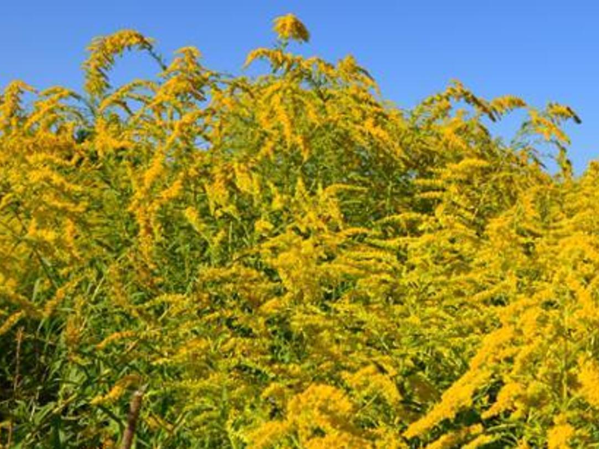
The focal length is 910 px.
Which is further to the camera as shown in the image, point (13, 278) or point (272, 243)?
point (13, 278)

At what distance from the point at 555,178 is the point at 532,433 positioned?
9.42ft

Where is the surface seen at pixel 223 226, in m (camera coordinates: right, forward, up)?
(-0.29, 3.55, -0.01)

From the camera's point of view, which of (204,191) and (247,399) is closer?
(247,399)

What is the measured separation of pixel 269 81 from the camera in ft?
15.0

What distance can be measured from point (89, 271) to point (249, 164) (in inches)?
37.9

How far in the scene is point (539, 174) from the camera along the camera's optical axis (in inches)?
190

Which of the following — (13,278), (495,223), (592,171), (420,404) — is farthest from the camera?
(592,171)

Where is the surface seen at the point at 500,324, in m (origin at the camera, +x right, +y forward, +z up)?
(0.57, 2.57, -0.29)

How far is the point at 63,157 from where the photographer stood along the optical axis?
4.51m

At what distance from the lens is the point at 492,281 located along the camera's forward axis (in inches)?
113

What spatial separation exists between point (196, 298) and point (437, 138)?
254 centimetres

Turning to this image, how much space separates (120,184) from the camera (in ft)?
13.1

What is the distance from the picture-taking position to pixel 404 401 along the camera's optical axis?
247 centimetres

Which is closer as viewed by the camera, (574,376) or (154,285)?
(574,376)

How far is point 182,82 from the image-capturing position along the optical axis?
4.46 metres

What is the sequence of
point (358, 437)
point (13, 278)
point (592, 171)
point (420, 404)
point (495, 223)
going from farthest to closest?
point (592, 171), point (13, 278), point (495, 223), point (420, 404), point (358, 437)

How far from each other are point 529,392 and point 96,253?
1.86 m

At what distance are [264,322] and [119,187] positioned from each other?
1.54 meters

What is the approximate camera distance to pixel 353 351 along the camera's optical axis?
8.35 feet

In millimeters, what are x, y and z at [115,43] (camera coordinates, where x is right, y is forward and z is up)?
(-949, 4844, 938)

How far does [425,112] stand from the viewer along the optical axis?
5080 mm

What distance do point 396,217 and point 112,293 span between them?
1.08 metres
